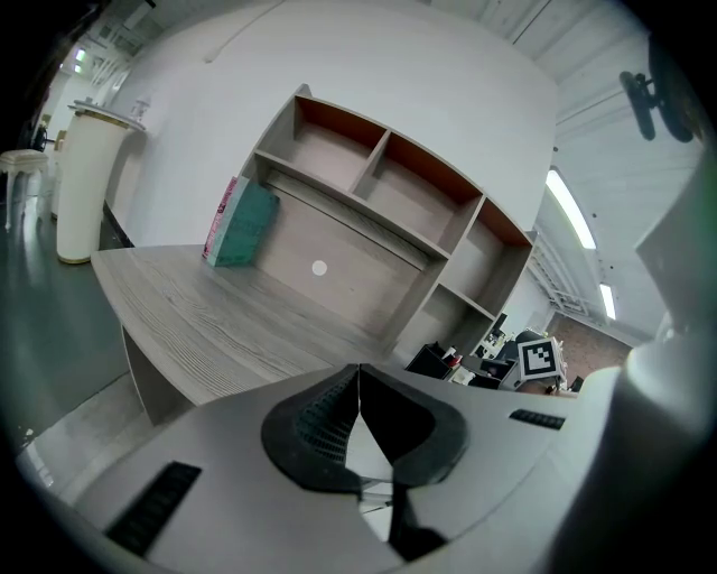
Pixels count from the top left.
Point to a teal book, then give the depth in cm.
(245,225), 43 cm

